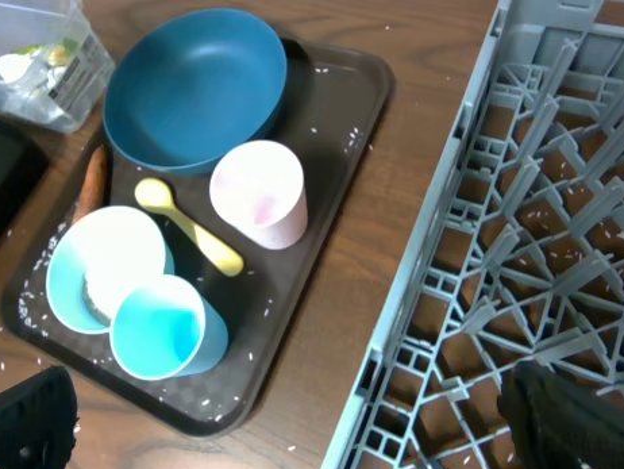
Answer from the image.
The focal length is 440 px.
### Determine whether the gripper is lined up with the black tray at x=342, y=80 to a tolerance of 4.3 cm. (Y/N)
N

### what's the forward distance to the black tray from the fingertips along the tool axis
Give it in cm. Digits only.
43

